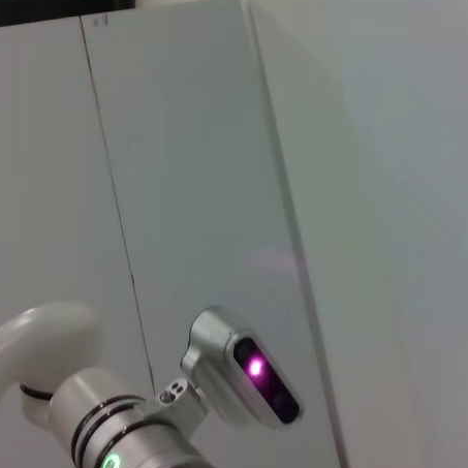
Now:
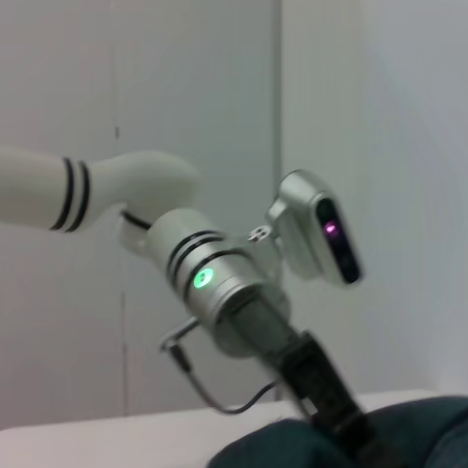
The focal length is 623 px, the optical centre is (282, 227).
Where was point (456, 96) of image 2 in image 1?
[465, 186]
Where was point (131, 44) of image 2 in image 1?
[131, 202]
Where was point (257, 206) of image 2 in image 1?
[294, 338]
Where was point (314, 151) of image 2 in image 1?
[336, 270]
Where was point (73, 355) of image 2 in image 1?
out of view
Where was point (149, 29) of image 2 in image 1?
[146, 183]
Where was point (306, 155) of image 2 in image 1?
[329, 276]
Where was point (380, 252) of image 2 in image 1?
[432, 377]
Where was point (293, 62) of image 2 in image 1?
[295, 182]
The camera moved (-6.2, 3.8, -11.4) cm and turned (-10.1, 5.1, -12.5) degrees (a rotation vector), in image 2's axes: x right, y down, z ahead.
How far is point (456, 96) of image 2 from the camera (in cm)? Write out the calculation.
Match in image 1: (465, 186)
Lens distortion: small
Corrected for the turn = (465, 186) rotated by (10.1, -5.1, 12.5) degrees = (426, 111)
Parallax in x = 426 - 456 = -30 px
Pixels from centre = 426 - 282 = 144 px
Depth = (focal length * move right - pixels from centre * move ahead) / parallax = (623 * (-6.2) - 144 * (-11.4)) / (-30) = (-3862.6 - (-1641.6)) / (-30) = -2221 / (-30) = 74.0 cm
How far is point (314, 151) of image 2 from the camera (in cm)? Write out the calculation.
Match in image 1: (336, 270)
Lens distortion: small
Corrected for the turn = (336, 270) rotated by (10.1, -5.1, 12.5) degrees = (282, 165)
Parallax in x = 282 - 314 = -32 px
Pixels from centre = 282 - 282 = 0 px
Depth = (focal length * move right - pixels from centre * move ahead) / parallax = (623 * (-6.2) - 0 * (-11.4)) / (-32) = (-3862.6 - 0) / (-32) = -3862.6 / (-32) = 120.7 cm
